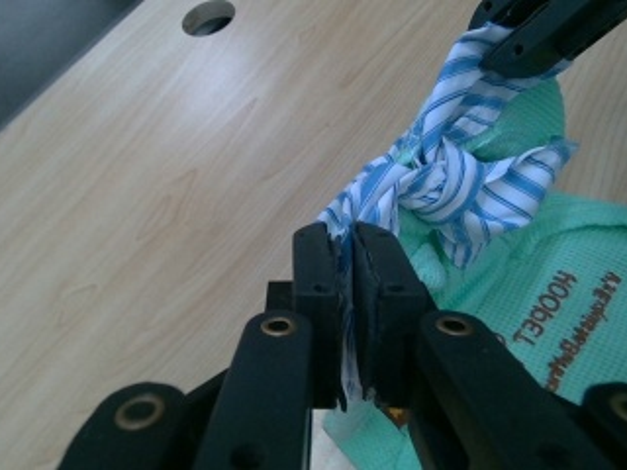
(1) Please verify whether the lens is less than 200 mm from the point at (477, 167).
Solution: Yes
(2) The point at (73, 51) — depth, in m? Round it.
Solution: 1.29 m
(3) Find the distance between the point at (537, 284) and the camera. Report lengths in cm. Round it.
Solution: 21 cm
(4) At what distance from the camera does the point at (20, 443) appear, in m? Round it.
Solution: 0.22 m
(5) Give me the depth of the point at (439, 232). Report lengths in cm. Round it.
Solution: 15 cm
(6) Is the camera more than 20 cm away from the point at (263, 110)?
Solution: Yes
